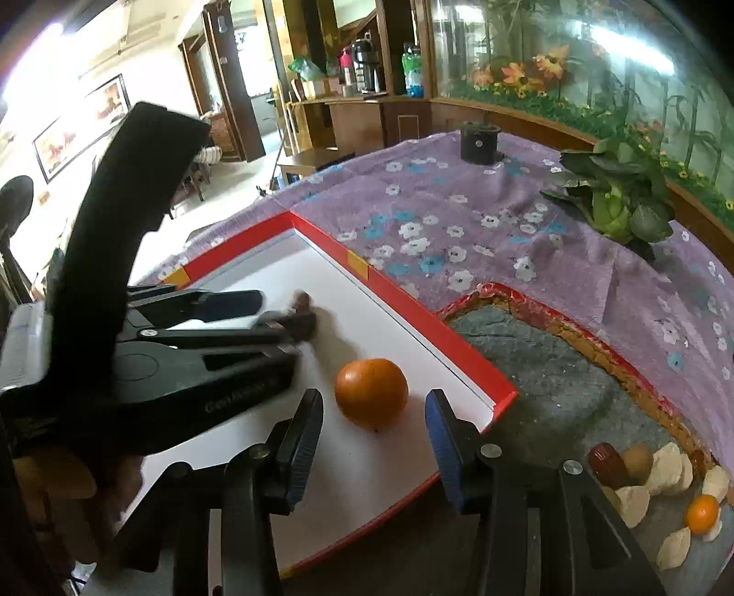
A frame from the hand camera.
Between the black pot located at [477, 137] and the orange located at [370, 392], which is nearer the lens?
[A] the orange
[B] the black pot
A
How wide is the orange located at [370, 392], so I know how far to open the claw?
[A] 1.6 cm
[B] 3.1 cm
B
